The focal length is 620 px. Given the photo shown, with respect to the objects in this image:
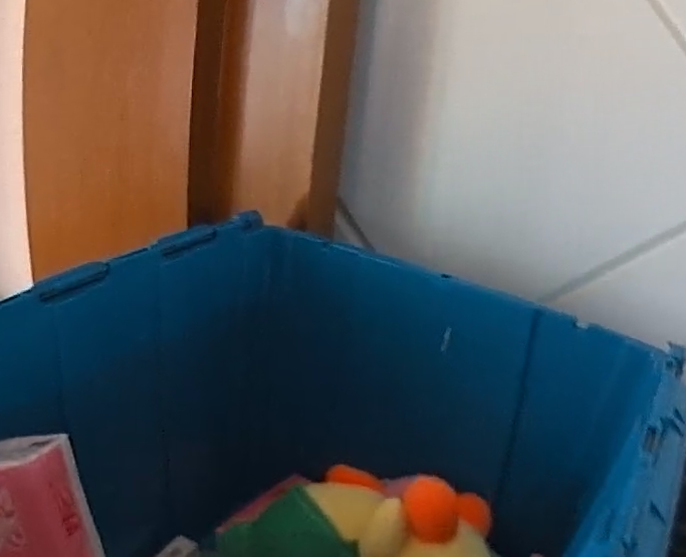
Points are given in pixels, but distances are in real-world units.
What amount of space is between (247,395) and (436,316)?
20.4 centimetres

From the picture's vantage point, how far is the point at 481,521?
0.398m

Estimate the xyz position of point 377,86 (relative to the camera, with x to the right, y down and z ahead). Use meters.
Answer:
(0.034, -0.209, 0.646)

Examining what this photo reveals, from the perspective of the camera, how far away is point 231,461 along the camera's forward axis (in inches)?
22.86

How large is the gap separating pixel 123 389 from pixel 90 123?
13.79 inches

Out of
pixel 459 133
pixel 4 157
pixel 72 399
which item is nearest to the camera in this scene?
pixel 72 399

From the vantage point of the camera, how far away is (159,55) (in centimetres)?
58.1

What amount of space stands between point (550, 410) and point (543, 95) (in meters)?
0.307

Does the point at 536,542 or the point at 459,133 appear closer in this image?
the point at 536,542

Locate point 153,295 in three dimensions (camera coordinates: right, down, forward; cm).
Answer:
(-14.8, 0.9, 47.1)

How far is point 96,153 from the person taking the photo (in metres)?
0.658

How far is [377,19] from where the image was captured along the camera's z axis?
0.625m

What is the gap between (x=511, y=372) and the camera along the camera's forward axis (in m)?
0.474

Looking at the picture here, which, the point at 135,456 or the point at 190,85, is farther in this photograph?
the point at 190,85

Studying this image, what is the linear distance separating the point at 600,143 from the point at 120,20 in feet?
1.632

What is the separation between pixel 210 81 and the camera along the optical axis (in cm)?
59.8

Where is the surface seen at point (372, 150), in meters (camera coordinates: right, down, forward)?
(0.030, -0.141, 0.668)

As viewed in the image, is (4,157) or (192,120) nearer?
(192,120)

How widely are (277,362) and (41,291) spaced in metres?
0.263

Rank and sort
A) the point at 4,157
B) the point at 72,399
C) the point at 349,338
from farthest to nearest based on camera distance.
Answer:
the point at 4,157 > the point at 349,338 > the point at 72,399

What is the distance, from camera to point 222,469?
57.0cm

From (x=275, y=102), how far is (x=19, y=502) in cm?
43.0

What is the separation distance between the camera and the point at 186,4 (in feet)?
1.811
